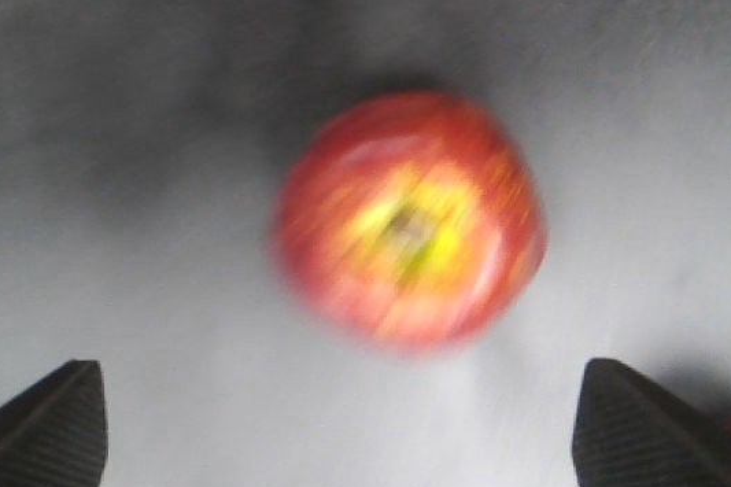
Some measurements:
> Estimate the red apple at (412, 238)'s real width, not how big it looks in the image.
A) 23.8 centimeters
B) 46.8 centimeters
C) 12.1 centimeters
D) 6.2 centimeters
D
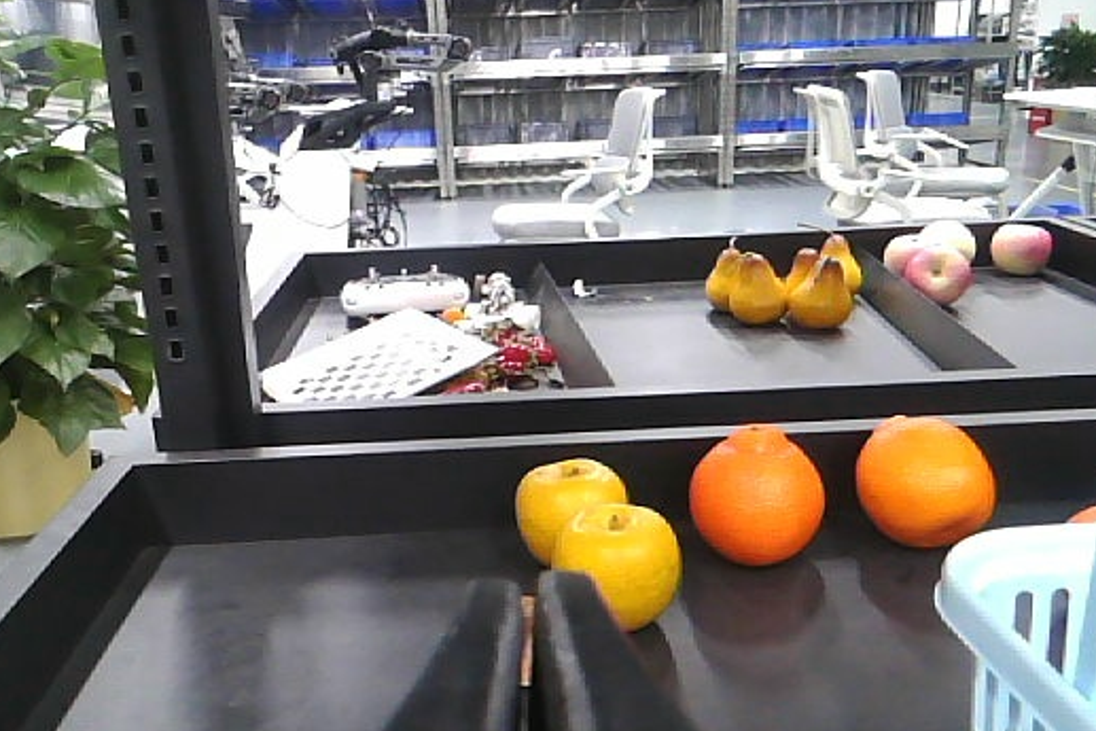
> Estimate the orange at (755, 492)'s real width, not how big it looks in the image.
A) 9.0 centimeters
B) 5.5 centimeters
A
